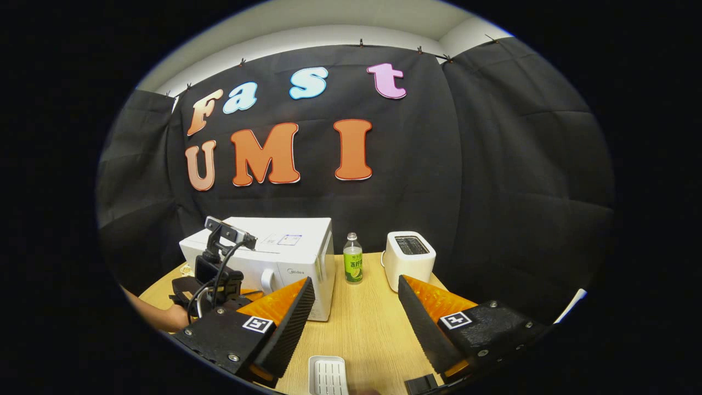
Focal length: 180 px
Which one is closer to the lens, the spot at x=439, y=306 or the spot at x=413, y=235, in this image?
spot at x=439, y=306
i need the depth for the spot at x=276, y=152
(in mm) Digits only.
700
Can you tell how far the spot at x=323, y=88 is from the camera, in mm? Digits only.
655
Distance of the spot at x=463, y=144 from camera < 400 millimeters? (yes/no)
no
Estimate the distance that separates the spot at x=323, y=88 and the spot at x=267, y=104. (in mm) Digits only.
281
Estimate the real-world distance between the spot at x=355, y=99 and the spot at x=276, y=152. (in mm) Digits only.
452
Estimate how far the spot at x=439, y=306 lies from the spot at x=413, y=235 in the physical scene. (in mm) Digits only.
508
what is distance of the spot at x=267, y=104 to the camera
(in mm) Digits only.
644
